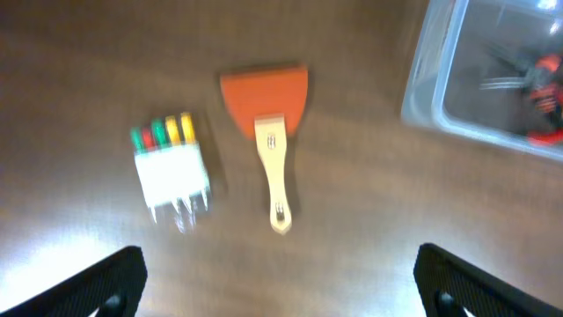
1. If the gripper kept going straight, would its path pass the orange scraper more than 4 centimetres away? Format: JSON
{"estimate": false}
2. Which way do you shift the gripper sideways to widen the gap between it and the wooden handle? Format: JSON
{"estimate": "right"}
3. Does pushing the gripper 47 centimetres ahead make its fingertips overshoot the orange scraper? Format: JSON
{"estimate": true}
